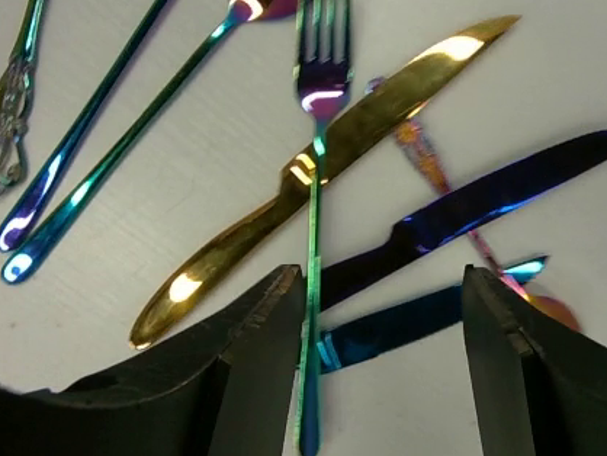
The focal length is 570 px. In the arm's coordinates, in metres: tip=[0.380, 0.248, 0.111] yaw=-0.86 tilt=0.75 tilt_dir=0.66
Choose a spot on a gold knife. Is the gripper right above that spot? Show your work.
Gold knife: pixel (356, 128)
Where the gripper would land: (372, 220)
Error right in the picture ≈ -0.007 m
Error up in the picture ≈ 0.041 m
Picture right, in the arm's axes = (cos(yaw), sin(yaw)) = (cos(-0.86), sin(-0.86)) = (0.652, -0.758)
Picture up, in the arm's axes = (-sin(yaw), cos(yaw)) = (0.758, 0.652)
Move = error right * picture right + error up * picture up = -0.007 * (0.652, -0.758) + 0.041 * (0.758, 0.652) = (0.027, 0.032) m
Target = tip + move = (0.380, 0.248) + (0.027, 0.032) = (0.407, 0.280) m
Distance to move = sqrt(0.027^2 + 0.032^2) = 0.042 m
Lined up (within 0.02 m)? 0.042 >= 0.02, so no
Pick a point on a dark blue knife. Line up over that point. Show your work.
Dark blue knife: pixel (501, 201)
Where the gripper would land: (372, 220)
Error right in the picture ≈ 0.055 m
Error up in the picture ≈ 0.009 m
Picture right, in the arm's axes = (cos(yaw), sin(yaw)) = (cos(-0.86), sin(-0.86)) = (0.652, -0.758)
Picture up, in the arm's axes = (-sin(yaw), cos(yaw)) = (0.758, 0.652)
Move = error right * picture right + error up * picture up = 0.055 * (0.652, -0.758) + 0.009 * (0.758, 0.652) = (0.043, -0.036) m
Target = tip + move = (0.380, 0.248) + (0.043, -0.036) = (0.423, 0.212) m
Distance to move = sqrt(0.043^2 + (-0.036)^2) = 0.056 m
Lined up before moving (within 0.02 m)? 0.056 >= 0.02, so no
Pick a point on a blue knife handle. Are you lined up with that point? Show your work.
Blue knife handle: pixel (400, 324)
Where the gripper would land: (372, 220)
Error right in the picture ≈ 0.012 m
Error up in the picture ≈ -0.047 m
Picture right, in the arm's axes = (cos(yaw), sin(yaw)) = (cos(-0.86), sin(-0.86)) = (0.652, -0.758)
Picture up, in the arm's axes = (-sin(yaw), cos(yaw)) = (0.758, 0.652)
Move = error right * picture right + error up * picture up = 0.012 * (0.652, -0.758) + (-0.047) * (0.758, 0.652) = (-0.028, -0.040) m
Target = tip + move = (0.380, 0.248) + (-0.028, -0.040) = (0.352, 0.208) m
Distance to move = sqrt((-0.028)^2 + (-0.040)^2) = 0.049 m
Lined up (within 0.02 m)? 0.049 >= 0.02, so no
